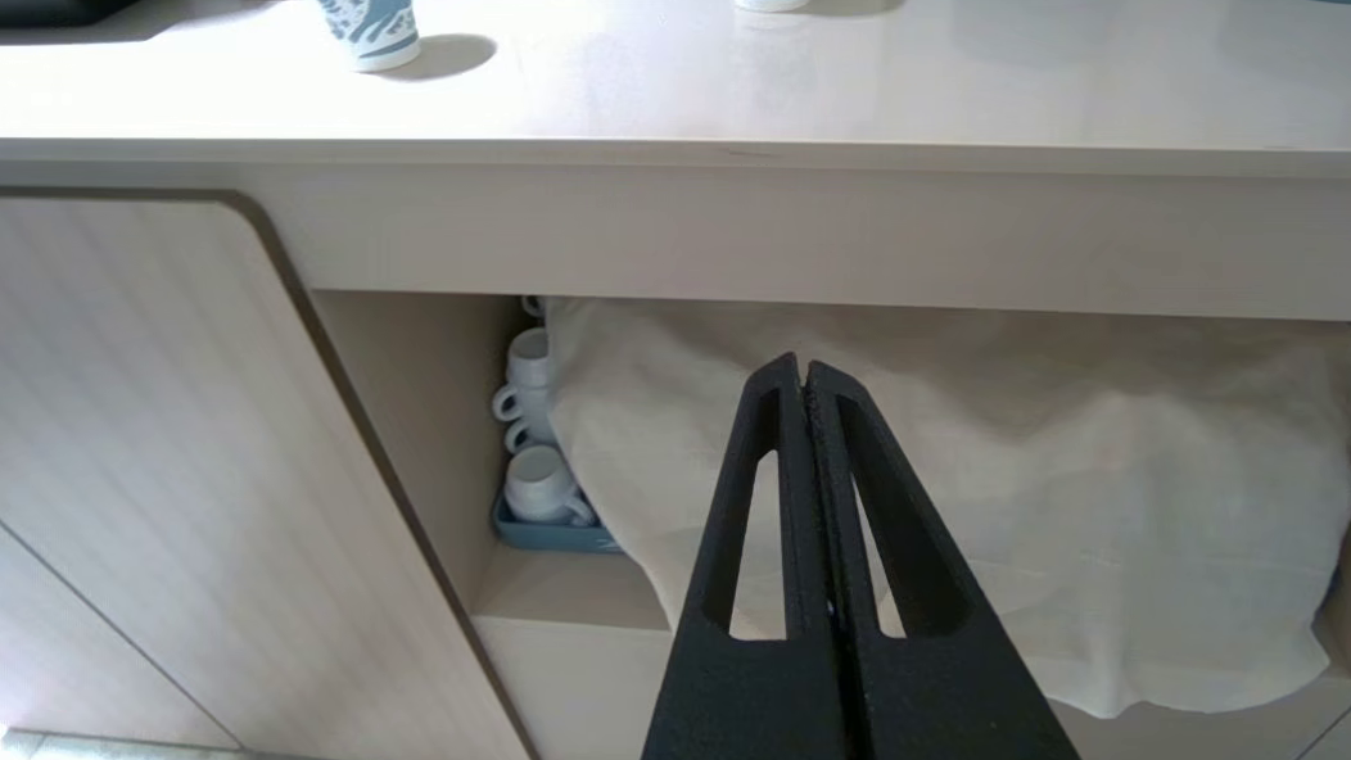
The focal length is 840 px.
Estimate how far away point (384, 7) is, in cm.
48.7
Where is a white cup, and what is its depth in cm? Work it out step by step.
Pixel: (543, 493)
Edges: (519, 452), (557, 522)
Apparent size = √((557 − 519)² + (522 − 452)²) = 80 px
True size ≈ 7.9 cm
Distance from the camera = focal length × true size ÷ apparent size = 840 × 7.9 ÷ 80 = 83.0 cm
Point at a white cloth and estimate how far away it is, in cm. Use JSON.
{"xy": [1125, 442], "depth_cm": 67.5}
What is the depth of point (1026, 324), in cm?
74.1
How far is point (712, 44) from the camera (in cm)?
51.3
